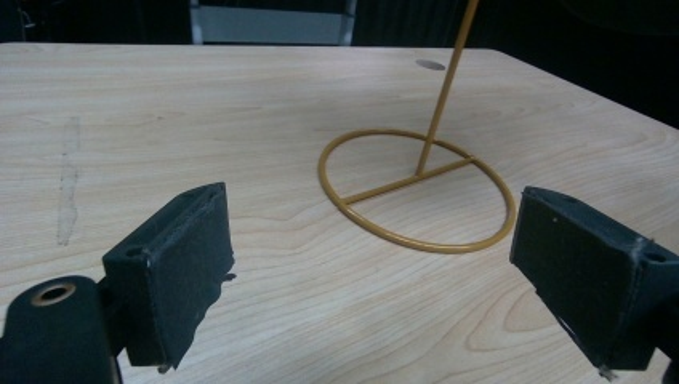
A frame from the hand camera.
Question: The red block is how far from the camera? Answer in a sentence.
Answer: The camera can't see the red block from here.

